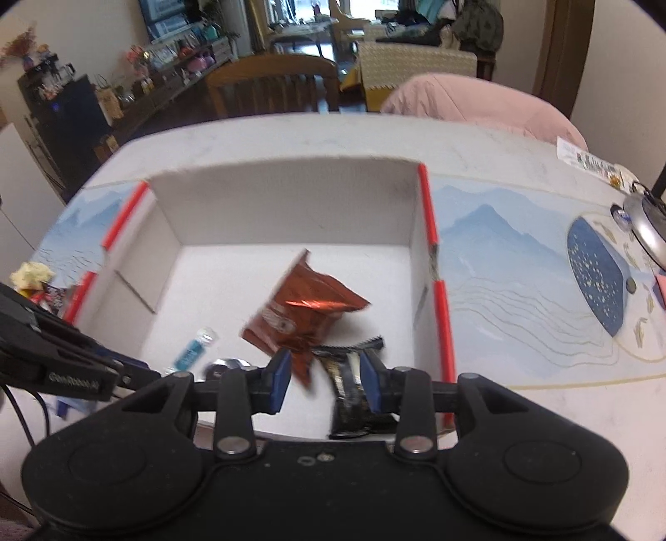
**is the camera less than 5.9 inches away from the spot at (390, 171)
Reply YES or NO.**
NO

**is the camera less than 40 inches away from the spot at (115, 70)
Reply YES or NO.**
NO

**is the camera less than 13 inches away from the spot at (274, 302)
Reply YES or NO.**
YES

